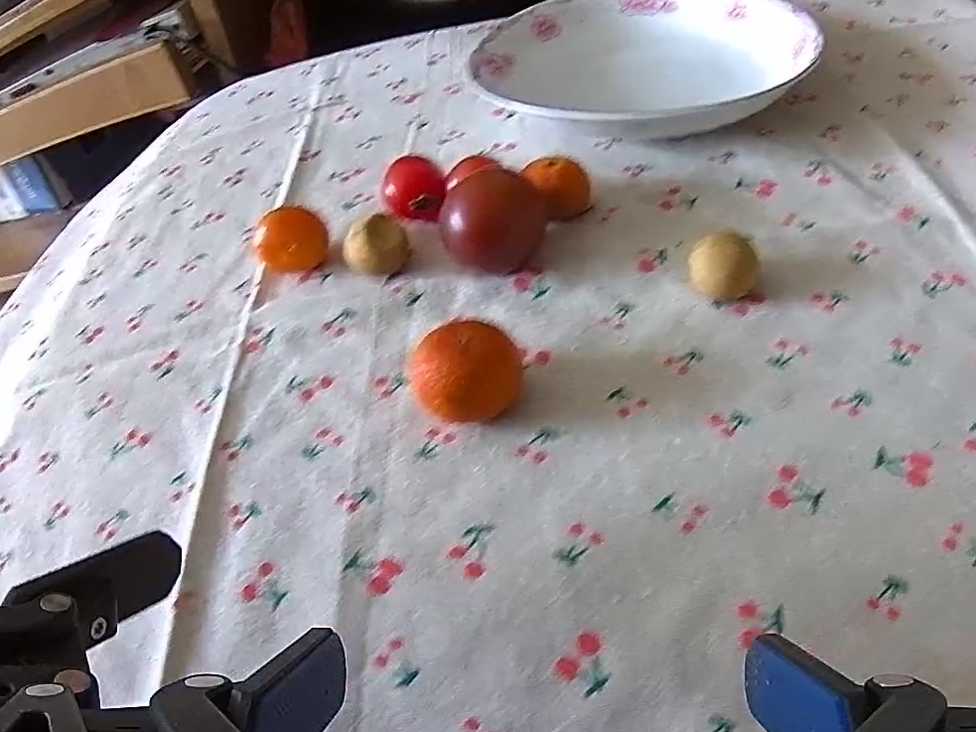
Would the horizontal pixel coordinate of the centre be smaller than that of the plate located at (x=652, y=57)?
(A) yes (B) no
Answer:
A
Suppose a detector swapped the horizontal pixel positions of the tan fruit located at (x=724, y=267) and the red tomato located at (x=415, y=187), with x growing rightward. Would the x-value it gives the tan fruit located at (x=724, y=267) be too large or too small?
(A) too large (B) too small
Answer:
B
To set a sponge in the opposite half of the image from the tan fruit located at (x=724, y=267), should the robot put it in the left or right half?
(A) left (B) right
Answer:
A
